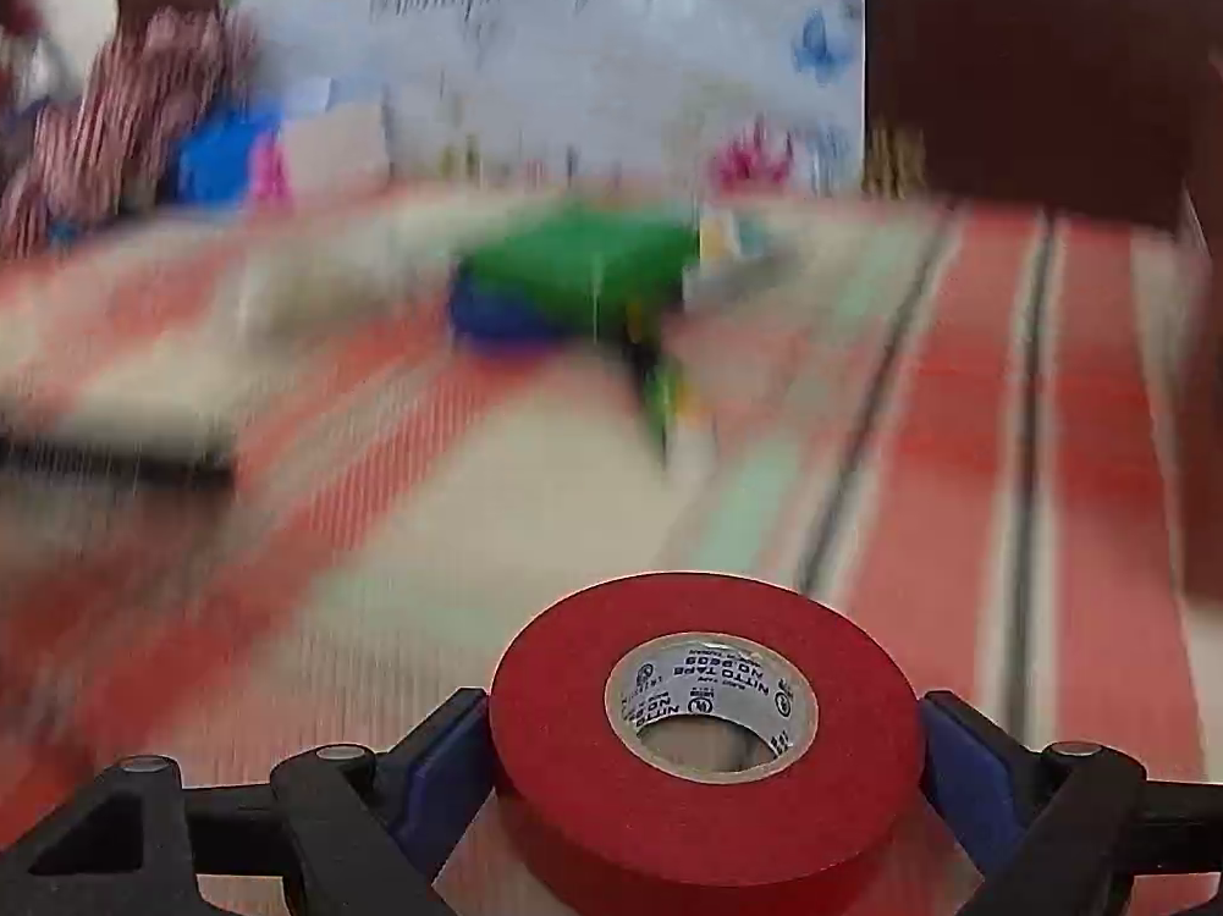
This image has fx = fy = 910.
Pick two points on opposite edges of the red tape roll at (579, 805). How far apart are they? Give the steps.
Physical size ≈ 5.8 cm
Opposite edges: (497, 760), (924, 760)
Size in the image = 924 - 497 = 427 px
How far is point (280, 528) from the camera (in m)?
0.233
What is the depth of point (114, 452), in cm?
18.9
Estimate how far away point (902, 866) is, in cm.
13.9
